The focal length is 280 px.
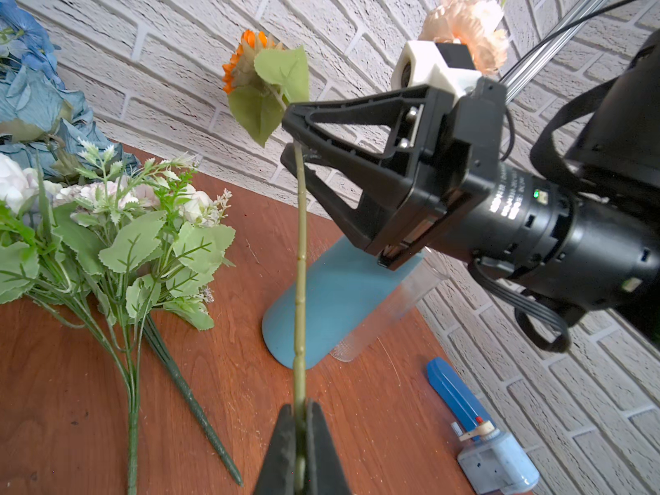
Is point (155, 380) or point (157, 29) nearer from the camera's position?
point (155, 380)

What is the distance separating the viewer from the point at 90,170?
184 mm

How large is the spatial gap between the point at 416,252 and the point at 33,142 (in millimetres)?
340

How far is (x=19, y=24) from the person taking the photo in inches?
11.21

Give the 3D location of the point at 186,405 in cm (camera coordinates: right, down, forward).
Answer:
(-14.2, 14.6, 25.5)

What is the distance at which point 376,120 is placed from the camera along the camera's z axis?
0.544 feet

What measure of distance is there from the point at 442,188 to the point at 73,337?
0.316m

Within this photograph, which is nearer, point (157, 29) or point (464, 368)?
point (157, 29)

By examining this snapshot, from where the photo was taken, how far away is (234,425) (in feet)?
0.898

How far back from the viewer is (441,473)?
0.430m

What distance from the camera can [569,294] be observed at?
16.6 cm

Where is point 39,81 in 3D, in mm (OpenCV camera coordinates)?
(-252, -135, 220)

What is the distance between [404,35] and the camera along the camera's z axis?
56.4cm

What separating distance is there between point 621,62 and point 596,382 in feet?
1.946

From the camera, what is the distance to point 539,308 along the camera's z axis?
0.557ft

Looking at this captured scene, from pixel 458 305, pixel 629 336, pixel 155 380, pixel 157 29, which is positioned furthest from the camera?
pixel 458 305

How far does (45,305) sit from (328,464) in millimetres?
256
